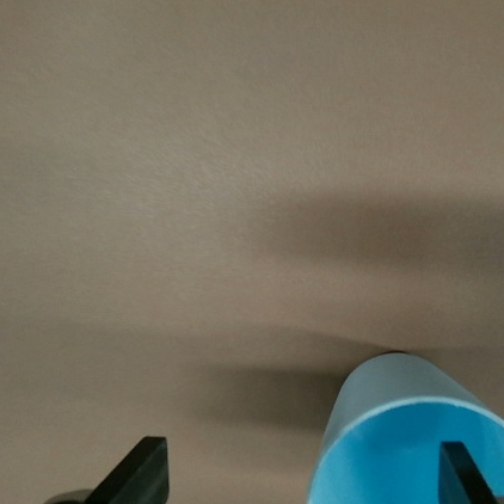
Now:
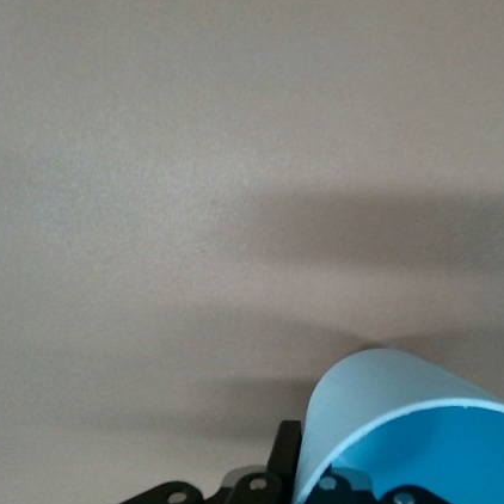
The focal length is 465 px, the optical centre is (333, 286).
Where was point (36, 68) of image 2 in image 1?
[142, 69]
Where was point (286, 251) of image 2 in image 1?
[356, 238]
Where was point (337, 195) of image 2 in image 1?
[404, 189]
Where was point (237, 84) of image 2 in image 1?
[319, 87]
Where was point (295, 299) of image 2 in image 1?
[362, 281]
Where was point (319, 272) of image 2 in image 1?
[385, 258]
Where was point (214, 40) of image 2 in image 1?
[301, 47]
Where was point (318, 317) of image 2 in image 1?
[382, 298]
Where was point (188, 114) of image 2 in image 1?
[274, 112]
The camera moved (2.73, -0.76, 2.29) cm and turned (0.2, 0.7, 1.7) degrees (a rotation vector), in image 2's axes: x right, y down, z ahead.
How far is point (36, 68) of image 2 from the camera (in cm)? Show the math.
Match in image 1: (142, 69)
Lens distortion: small
With the camera's turn undone = (142, 69) rotated by (-0.2, -0.7, -1.7) degrees = (129, 76)
Disparity in x = 129 - 36 = 93 px
Pixels from centre = 129 - 333 = -204 px
Depth = (focal length * move right - pixels from centre * move ahead) / disparity = (465 * 2.73 - (-204) * 2.29) / 93 = (1269.45 - (-467.16)) / 93 = 1736.61 / 93 = 18.7 cm
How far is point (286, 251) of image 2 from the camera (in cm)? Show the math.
Match in image 1: (356, 238)
Lens distortion: small
With the camera's turn undone = (356, 238) rotated by (-0.2, -0.7, -1.7) degrees = (349, 239)
Disparity in x = 349 - 286 = 63 px
Pixels from centre = 349 - 333 = 16 px
Depth = (focal length * move right - pixels from centre * move ahead) / disparity = (465 * 2.73 - 16 * 2.29) / 63 = (1269.45 - 36.64) / 63 = 1232.81 / 63 = 19.6 cm
